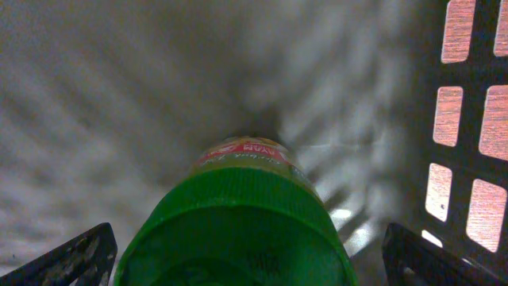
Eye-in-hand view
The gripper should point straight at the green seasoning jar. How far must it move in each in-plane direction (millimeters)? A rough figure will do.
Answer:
Left: 4 mm, then up: 22 mm.
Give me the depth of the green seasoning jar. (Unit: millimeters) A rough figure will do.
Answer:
67 mm.
